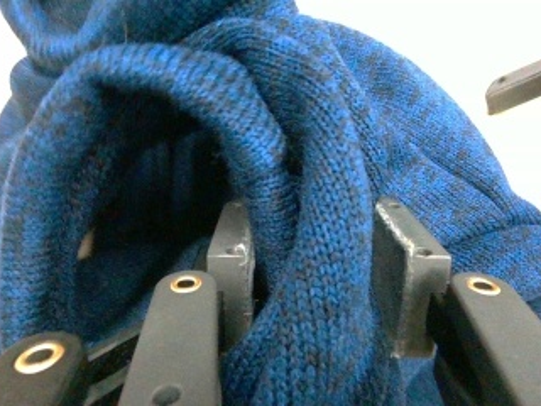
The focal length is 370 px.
Could you estimate how far pixel (482, 315) is from the camera? Round it. Tell me briefly. Estimated at 6 centimetres.
The garment at (318, 127) is how far from the camera? Round it. Tell me briefly. Roughly 7 centimetres.
Which one is deeper in the image, pixel (342, 127) or pixel (404, 153)? Tell me briefly. Farther: pixel (404, 153)
Could you tell me how far apart the garment at (318, 127) and pixel (482, 315) really are? Round it. Tell me briefly. The distance is about 5 centimetres.
I want to know how far pixel (183, 63) is from the camera. Round it. Tell me briefly. Maybe 7 centimetres.
What distance separates pixel (183, 63) from pixel (425, 153)? Round it. Tell me briefly. Approximately 8 centimetres.
I'm trying to figure out if pixel (264, 53) or pixel (425, 153) is closer to the camera. Which? Tell me briefly. Pixel (264, 53), it seems.
Give me the depth of pixel (328, 178). Round it. Tell me briefly. Roughly 7 centimetres from the viewpoint.
